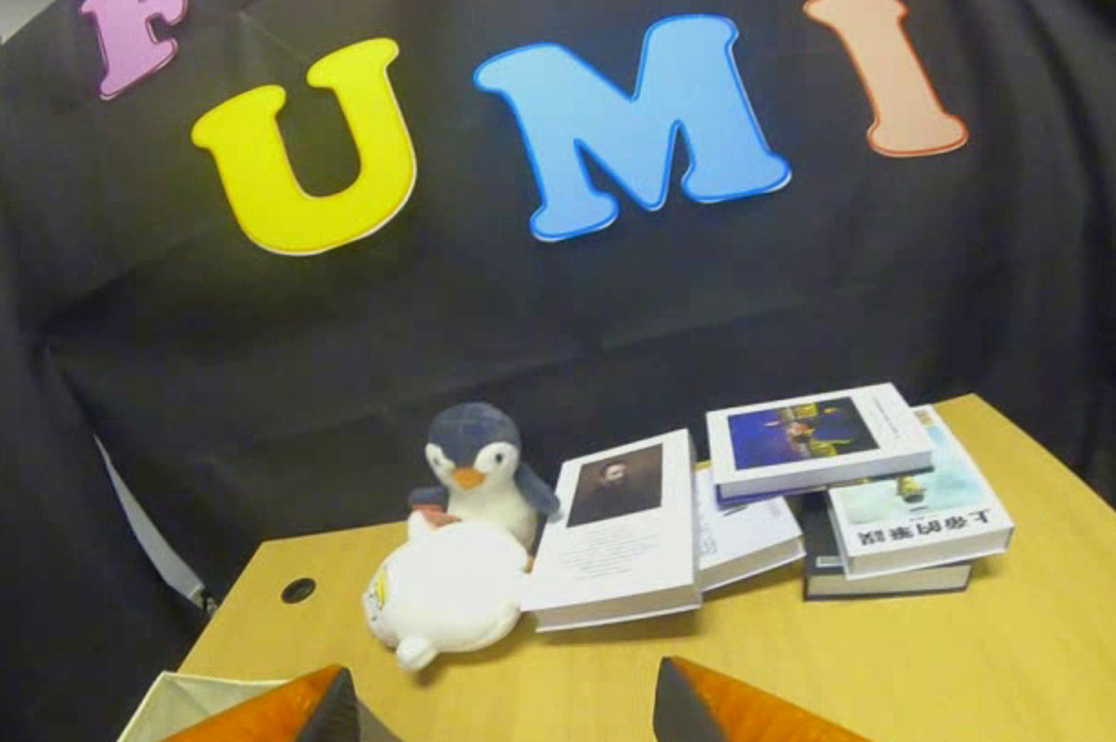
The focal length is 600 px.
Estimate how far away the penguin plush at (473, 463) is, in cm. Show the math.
True size ≈ 15.7 cm
Edge pixels: (425, 445), (554, 494)
Apparent size = √((554 − 425)² + (494 − 445)²) = 138 px
Depth = focal length × true size / apparent size = 600 × 15.7 / 138 = 68.3 cm
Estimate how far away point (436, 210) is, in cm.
74.1
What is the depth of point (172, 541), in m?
1.07
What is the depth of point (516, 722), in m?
0.48
